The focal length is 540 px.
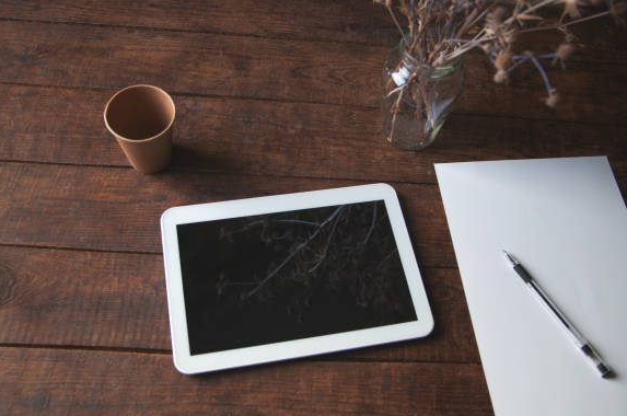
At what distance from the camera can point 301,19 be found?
3.19 feet

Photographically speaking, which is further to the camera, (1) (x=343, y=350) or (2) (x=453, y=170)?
(2) (x=453, y=170)

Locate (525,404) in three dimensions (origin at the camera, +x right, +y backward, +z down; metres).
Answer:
(0.27, -0.69, 0.25)

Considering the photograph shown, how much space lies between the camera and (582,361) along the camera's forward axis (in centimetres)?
72

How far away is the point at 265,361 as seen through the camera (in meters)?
0.69

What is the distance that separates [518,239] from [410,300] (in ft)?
0.64

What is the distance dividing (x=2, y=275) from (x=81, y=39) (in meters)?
0.42

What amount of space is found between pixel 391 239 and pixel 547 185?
28 centimetres

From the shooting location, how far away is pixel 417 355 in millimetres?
719

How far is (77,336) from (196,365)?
16cm

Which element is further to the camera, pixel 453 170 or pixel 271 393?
pixel 453 170

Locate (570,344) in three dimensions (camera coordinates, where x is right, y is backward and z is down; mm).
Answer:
(348, -731, 184)

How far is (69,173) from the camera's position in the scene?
80cm

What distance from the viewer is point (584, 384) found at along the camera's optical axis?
70 centimetres

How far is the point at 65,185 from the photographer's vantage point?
79 cm

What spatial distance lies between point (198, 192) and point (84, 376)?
0.95ft

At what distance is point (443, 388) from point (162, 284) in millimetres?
399

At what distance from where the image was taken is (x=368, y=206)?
0.81 metres

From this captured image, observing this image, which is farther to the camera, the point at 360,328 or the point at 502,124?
the point at 502,124

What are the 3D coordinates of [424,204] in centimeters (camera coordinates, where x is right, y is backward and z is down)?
(17, -82, -1)

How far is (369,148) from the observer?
86 cm
